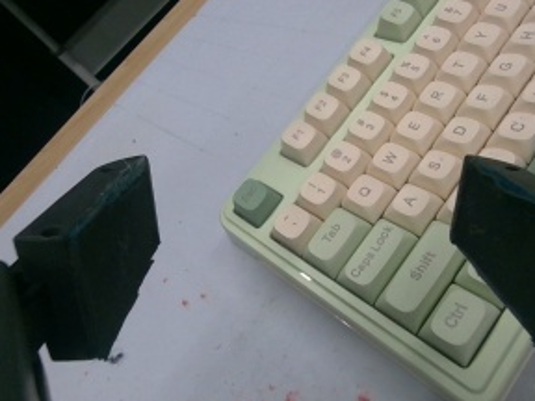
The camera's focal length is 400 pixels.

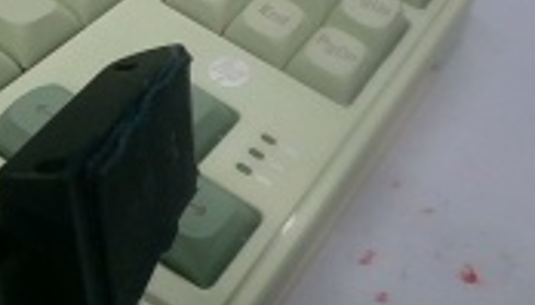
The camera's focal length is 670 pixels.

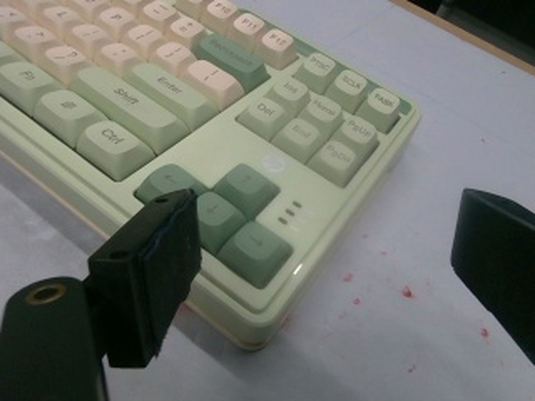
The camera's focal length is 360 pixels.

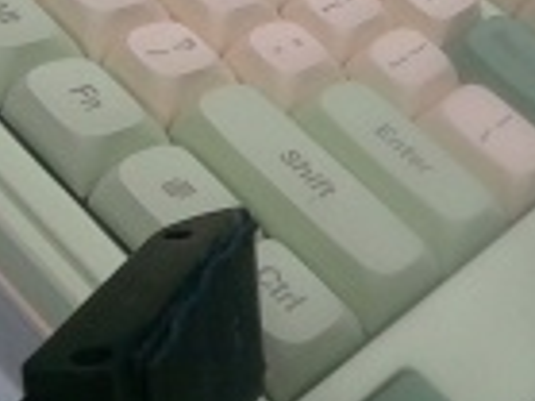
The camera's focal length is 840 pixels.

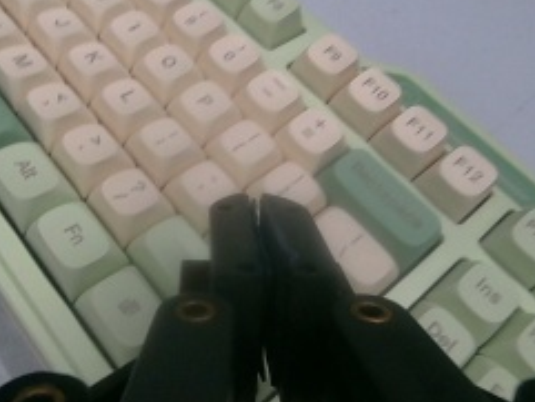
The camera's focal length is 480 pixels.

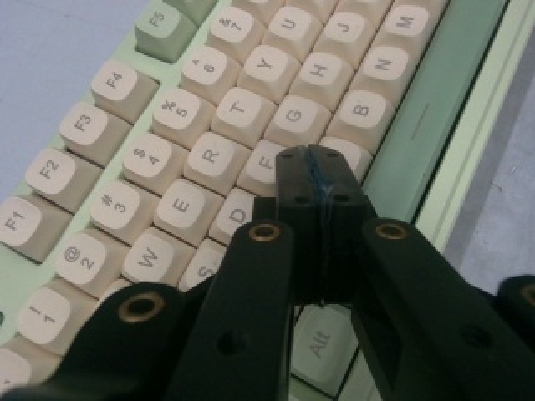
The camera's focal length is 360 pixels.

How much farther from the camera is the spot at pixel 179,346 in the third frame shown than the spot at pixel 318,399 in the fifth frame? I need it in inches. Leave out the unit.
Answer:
1.9
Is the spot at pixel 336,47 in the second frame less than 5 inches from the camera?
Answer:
no
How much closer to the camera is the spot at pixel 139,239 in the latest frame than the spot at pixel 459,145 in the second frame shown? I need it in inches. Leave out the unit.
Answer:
3.4
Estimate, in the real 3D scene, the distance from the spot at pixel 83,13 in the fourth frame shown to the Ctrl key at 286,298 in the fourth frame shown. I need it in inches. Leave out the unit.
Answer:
2.7
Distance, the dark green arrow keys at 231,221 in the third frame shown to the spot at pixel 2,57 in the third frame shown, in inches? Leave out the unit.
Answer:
4.6
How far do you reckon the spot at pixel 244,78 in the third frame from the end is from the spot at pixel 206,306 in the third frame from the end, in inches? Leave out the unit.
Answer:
3.3
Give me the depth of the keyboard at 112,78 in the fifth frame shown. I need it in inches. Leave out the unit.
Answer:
5.8
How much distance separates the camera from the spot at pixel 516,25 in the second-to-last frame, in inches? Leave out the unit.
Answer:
11.2
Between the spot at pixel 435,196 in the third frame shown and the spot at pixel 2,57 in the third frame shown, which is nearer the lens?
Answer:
spot at pixel 2,57 in the third frame shown
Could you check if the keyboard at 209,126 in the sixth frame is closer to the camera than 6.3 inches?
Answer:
yes
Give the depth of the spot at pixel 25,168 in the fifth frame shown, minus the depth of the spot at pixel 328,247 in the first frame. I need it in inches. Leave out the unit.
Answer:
-1.7
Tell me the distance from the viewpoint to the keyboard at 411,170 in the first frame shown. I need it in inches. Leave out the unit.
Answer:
6.7
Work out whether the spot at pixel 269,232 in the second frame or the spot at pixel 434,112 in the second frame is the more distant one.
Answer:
spot at pixel 434,112 in the second frame
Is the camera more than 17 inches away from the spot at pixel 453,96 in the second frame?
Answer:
no
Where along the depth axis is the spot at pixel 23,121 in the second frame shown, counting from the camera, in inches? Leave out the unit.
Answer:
5.8
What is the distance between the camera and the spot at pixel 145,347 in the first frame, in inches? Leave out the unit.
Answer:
8.7
